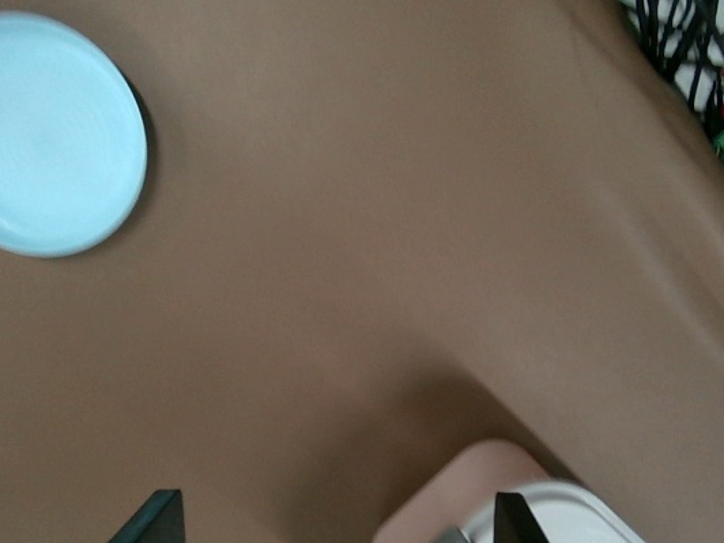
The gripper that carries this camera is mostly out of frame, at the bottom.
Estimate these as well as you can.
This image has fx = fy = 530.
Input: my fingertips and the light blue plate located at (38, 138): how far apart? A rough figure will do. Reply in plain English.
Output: The distance from the fingertips to the light blue plate is 0.44 m.
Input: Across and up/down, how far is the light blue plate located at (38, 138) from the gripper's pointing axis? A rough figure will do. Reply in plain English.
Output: The alignment correction needed for the light blue plate located at (38, 138) in gripper coordinates is 0.27 m left and 0.19 m up.
